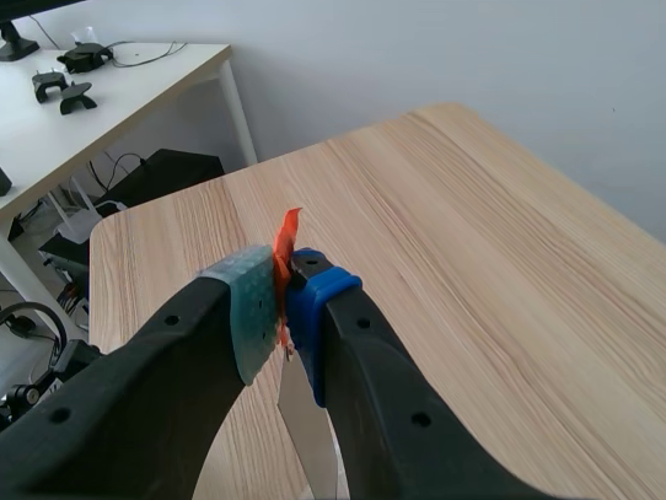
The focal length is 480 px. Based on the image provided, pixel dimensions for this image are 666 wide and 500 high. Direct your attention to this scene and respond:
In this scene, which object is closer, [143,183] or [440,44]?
[440,44]

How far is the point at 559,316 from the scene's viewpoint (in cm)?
45.9

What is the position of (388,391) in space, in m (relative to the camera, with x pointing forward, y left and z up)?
(0.072, -0.008, -0.021)

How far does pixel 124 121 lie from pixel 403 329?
28.92 inches

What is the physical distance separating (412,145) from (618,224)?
0.294 metres

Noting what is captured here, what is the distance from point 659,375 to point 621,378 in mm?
31

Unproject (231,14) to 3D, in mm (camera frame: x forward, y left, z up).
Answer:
(1079, 229, 532)

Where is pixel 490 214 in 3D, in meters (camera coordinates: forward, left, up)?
(0.577, -0.189, 0.043)

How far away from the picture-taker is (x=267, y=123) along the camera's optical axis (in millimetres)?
1263

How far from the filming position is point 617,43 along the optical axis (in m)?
0.775

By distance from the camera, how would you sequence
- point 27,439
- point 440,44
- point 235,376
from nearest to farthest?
point 27,439 < point 235,376 < point 440,44

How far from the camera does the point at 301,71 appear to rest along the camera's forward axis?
1.101 meters

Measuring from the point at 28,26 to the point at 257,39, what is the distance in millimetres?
748

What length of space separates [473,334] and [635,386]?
0.138 meters

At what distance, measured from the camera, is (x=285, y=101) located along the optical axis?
1184mm

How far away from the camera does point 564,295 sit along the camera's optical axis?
477 mm

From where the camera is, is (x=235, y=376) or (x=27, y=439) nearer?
(x=27, y=439)

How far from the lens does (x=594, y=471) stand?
0.356m

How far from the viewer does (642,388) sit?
0.396m

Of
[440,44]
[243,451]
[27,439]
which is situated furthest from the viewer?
[440,44]

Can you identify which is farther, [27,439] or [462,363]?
[462,363]

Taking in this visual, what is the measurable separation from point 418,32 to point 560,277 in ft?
2.025

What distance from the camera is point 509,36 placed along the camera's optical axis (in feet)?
2.777
